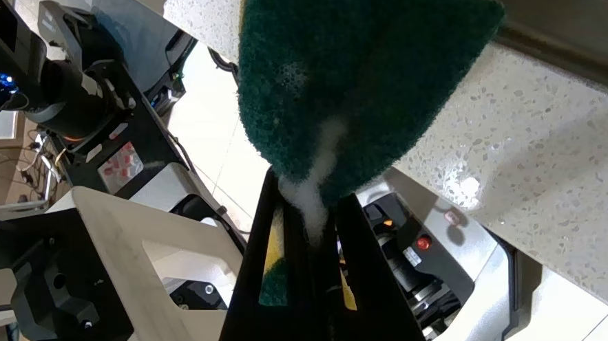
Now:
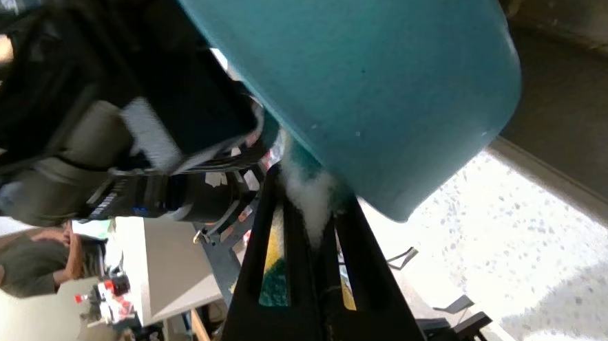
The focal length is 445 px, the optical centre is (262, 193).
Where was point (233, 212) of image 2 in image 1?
[103, 129]
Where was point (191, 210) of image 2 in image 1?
[57, 114]
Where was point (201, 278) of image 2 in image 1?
hidden
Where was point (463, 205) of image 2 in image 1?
hidden
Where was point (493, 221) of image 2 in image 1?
hidden
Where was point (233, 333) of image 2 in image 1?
on the gripper
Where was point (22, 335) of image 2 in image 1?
out of view
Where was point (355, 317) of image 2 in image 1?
on the gripper
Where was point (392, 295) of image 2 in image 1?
on the gripper
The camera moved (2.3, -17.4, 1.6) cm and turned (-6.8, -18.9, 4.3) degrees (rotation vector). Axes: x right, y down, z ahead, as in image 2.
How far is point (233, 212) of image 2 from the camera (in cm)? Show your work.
Same point in image 1: (103, 129)
Lens distortion: small
Corrected for the turn = (103, 129) rotated by (6.8, 18.9, -4.3) degrees = (248, 86)
Shift in y = 86 - 212 = -126 px
Pixels from centre = 86 - 193 = -107 px
Depth = (focal length * move down - pixels from centre * move ahead) / shift = (445 * (-17.4) - (-107) * 1.6) / (-126) = (-7743 - (-171.2)) / (-126) = -7571.8 / (-126) = 60.1 cm
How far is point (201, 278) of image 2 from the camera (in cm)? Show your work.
Same point in image 1: hidden, so can't triangulate
Estimated depth ~ 176.6 cm
